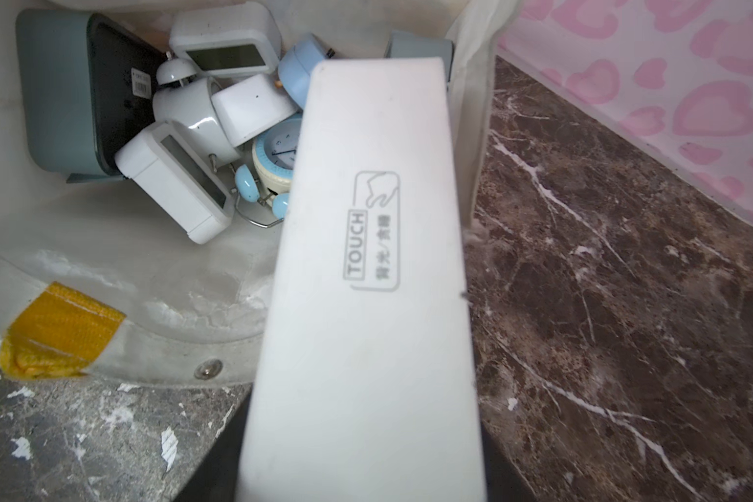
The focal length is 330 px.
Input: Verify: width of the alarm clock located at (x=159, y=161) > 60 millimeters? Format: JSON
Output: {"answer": false}
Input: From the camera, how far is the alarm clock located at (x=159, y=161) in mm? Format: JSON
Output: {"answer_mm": 230}
